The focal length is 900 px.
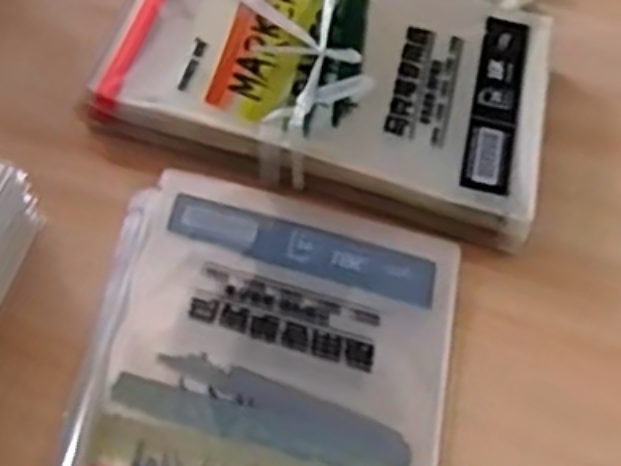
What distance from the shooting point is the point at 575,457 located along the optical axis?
61.3cm

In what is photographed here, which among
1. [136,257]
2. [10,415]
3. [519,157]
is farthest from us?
[519,157]

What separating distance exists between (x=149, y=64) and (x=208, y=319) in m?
0.208

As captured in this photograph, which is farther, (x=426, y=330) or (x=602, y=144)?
(x=602, y=144)

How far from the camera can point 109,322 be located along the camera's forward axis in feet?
1.925

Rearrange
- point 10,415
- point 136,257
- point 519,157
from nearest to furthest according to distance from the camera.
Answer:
point 10,415, point 136,257, point 519,157

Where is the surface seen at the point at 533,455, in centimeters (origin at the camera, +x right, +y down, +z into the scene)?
(12.9, 13.4, 60.7)

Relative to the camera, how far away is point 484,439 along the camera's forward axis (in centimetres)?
60.5

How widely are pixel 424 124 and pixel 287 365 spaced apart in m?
0.220

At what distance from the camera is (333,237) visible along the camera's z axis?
65.9 centimetres

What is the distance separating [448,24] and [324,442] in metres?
0.376

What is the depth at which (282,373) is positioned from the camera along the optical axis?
0.602m

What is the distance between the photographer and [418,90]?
2.381 ft

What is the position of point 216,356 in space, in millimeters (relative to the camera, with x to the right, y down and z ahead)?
(-63, 80, 596)

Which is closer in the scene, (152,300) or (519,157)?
(152,300)

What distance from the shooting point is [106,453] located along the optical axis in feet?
1.770

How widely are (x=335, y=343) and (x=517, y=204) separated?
0.545 feet

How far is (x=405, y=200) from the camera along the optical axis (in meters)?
0.672

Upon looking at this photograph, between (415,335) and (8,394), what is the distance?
0.879 feet

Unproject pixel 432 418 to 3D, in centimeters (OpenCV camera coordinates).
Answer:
(7.0, 11.3, 59.8)

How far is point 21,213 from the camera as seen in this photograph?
581 millimetres

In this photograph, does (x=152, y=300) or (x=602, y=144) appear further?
(x=602, y=144)

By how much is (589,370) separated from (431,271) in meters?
0.114
